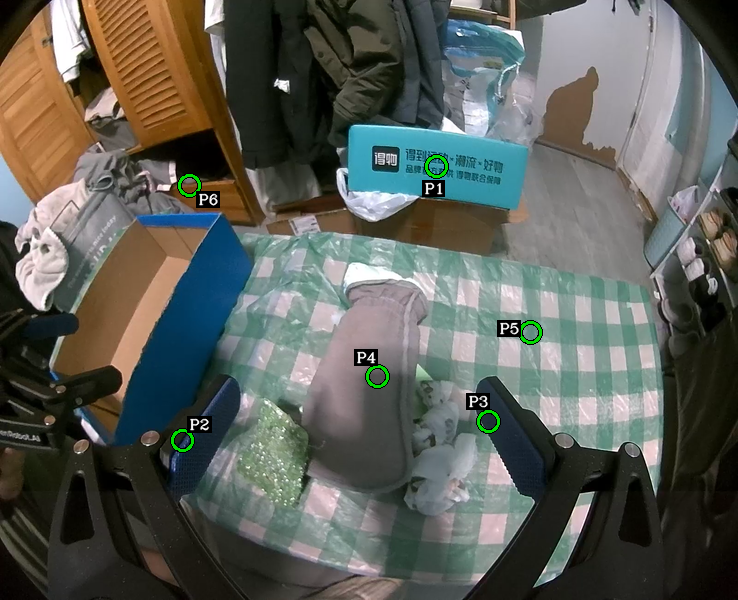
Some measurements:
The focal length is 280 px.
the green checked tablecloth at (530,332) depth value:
30.7 cm
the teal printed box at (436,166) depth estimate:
46.8 cm
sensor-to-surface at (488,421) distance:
8.9 cm
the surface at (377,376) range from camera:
24.3 cm
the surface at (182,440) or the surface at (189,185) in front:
the surface at (182,440)
